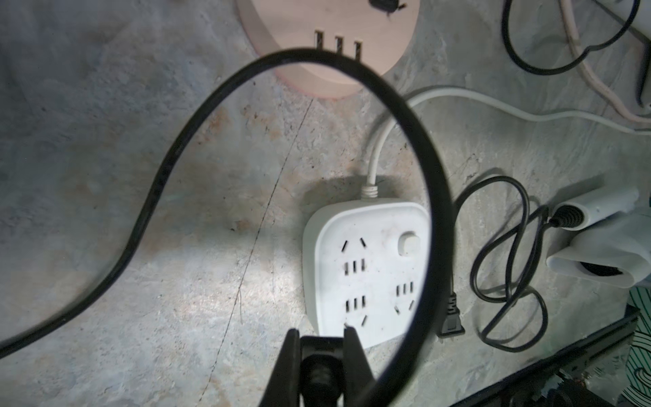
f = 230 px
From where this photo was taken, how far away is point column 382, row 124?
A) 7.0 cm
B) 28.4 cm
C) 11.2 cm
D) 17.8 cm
D
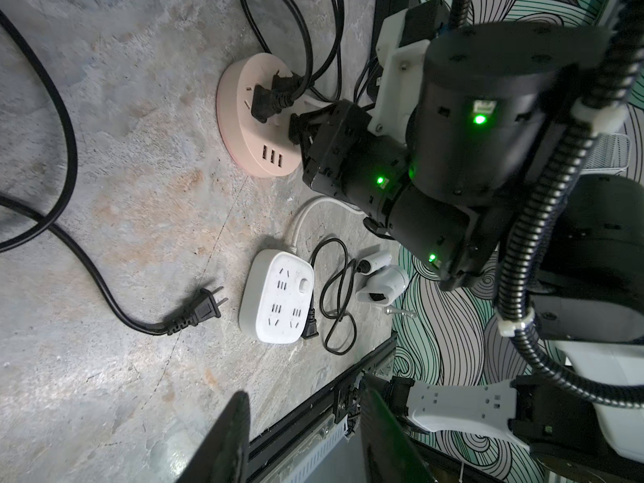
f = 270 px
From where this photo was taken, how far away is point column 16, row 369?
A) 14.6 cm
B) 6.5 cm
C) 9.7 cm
A
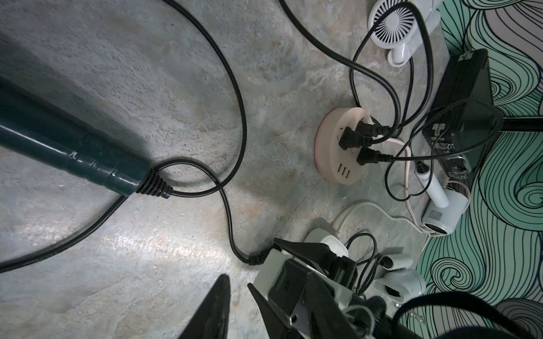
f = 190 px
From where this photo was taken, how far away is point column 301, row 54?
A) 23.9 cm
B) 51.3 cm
A
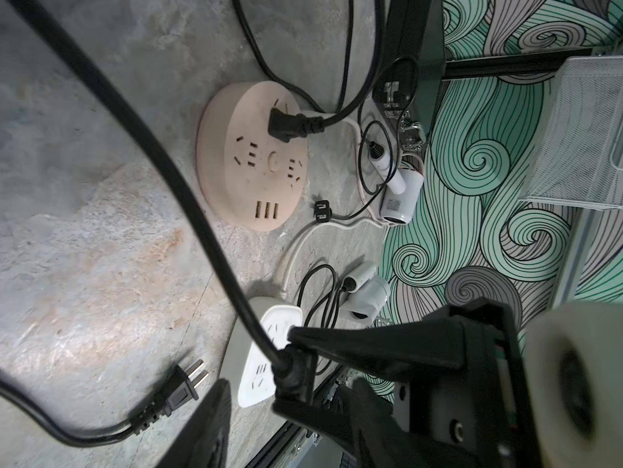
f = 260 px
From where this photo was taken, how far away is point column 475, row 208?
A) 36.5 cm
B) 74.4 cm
B
